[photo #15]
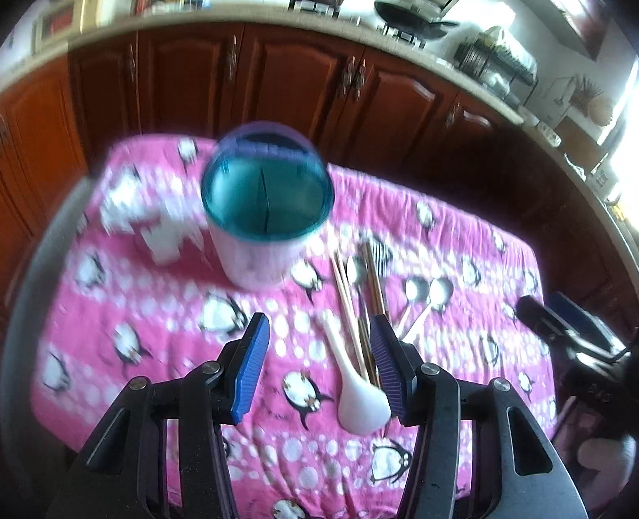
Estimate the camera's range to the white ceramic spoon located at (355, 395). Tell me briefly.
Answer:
Somewhere near 0.227 m.
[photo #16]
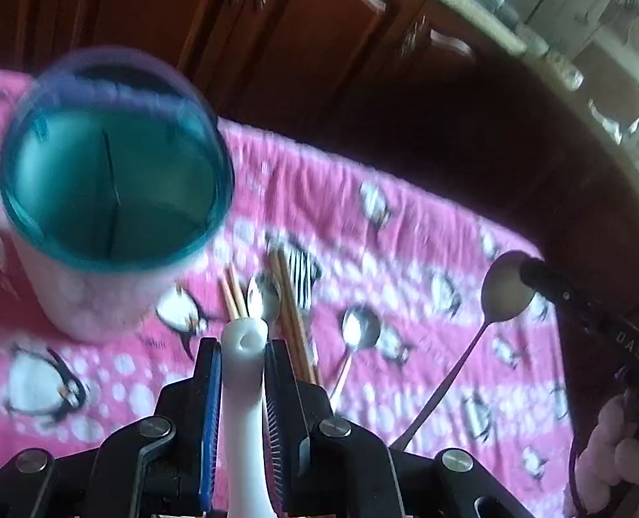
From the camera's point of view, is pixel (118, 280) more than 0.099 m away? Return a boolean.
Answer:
true
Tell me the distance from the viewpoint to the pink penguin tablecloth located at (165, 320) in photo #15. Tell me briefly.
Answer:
Maybe 0.225 m.
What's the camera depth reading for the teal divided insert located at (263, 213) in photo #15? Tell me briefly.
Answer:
About 0.230 m from the camera.
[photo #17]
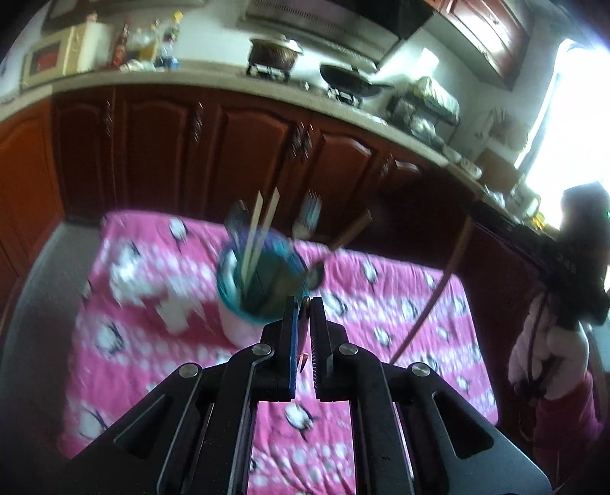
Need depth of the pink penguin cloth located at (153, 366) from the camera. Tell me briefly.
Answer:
Roughly 0.240 m.
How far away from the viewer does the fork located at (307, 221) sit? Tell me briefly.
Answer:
Somewhere near 0.296 m.
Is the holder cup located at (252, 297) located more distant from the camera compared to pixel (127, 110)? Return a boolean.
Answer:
false
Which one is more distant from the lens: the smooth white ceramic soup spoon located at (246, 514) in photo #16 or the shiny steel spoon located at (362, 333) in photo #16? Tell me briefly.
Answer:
That would be the shiny steel spoon.
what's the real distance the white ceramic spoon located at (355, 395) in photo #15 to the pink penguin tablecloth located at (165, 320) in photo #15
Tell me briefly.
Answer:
About 0.210 m.
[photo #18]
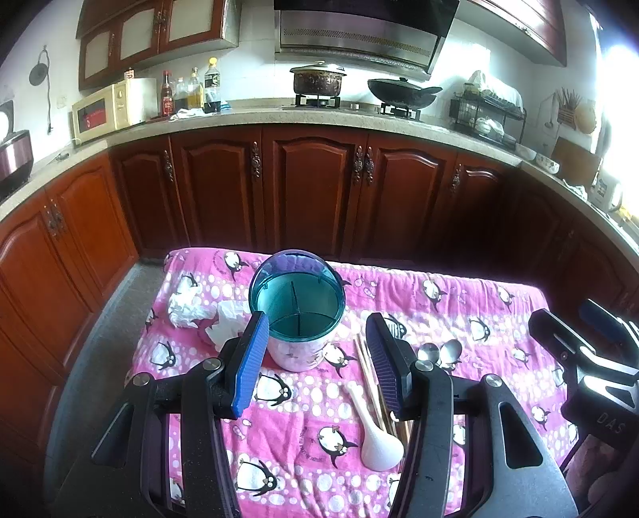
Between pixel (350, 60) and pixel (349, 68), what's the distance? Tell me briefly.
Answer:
About 0.050 m apart.
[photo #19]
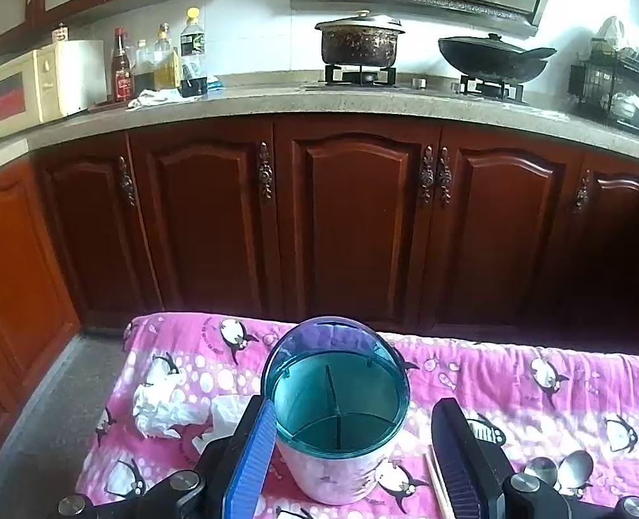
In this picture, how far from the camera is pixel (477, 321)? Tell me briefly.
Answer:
Pixel (477, 321) sits about 1.134 m away.
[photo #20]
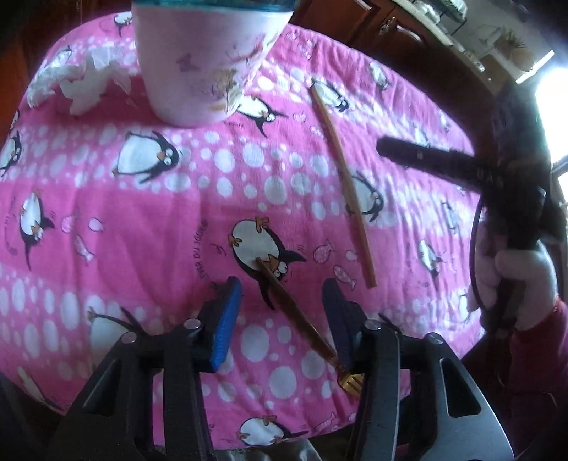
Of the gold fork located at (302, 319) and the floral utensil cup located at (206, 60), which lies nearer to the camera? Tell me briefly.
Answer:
The floral utensil cup is closest.
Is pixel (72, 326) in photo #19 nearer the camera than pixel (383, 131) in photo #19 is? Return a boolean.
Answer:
false
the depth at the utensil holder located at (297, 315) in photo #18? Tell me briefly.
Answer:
0.313 m, roughly.
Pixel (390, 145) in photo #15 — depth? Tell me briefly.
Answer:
The camera is 0.934 m from pixel (390, 145) in photo #15.
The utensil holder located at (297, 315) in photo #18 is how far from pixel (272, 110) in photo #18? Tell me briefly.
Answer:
Roughly 0.791 m.
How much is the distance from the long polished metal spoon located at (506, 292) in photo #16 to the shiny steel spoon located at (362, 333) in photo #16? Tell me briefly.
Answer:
Around 0.139 m.
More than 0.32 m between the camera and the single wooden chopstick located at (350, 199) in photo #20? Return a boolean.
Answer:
false
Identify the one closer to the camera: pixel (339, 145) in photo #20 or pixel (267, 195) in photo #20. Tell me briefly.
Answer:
Pixel (267, 195) in photo #20 sits closer.
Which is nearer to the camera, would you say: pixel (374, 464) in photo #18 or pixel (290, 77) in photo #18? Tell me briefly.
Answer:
It looks like pixel (374, 464) in photo #18 is nearer.
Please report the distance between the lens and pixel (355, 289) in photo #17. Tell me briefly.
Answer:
I'd estimate 0.458 m.
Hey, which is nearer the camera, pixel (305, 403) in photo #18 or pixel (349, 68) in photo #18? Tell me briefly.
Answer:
Going with pixel (305, 403) in photo #18.
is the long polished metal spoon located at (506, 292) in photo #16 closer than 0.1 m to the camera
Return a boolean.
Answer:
false
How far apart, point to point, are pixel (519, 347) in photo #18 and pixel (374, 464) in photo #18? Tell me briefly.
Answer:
Somewhere around 0.378 m.
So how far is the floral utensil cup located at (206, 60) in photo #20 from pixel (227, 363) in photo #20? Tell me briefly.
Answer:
It's about 0.184 m.
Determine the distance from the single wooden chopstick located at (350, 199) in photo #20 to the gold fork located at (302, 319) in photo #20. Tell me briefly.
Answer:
It comes to 0.112 m.
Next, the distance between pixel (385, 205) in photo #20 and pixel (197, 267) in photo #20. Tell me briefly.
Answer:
Somewhere around 0.182 m.
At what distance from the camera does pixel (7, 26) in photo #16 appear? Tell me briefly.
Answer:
0.566 m.
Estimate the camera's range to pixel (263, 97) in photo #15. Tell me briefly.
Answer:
0.752 m from the camera.
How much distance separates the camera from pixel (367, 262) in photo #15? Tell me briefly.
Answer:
Estimated at 0.341 m.
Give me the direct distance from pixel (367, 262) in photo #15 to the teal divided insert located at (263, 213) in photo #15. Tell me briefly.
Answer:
Around 0.168 m.
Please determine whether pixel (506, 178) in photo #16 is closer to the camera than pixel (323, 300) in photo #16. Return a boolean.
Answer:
false
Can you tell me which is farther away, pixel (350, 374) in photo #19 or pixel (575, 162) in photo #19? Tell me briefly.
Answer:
Pixel (575, 162) in photo #19 is more distant.
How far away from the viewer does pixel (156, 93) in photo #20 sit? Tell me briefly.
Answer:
Approximately 0.120 m.
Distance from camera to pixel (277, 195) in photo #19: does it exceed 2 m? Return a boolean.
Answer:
false
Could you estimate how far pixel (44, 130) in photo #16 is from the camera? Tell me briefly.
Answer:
Looks like 0.167 m.
